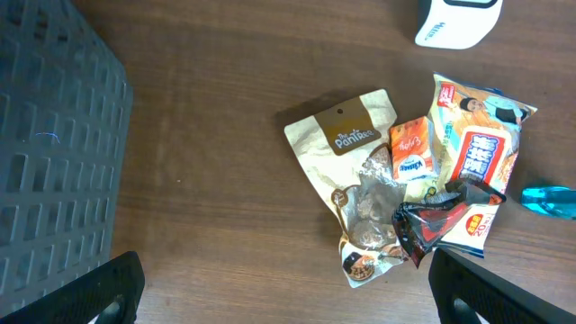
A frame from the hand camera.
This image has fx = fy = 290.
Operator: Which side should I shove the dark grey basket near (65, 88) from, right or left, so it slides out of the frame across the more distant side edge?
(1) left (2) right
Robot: (1)
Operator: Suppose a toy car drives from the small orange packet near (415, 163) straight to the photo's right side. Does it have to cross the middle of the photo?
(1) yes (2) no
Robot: (2)
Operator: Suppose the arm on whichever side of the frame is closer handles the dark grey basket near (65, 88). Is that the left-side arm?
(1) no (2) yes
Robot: (2)
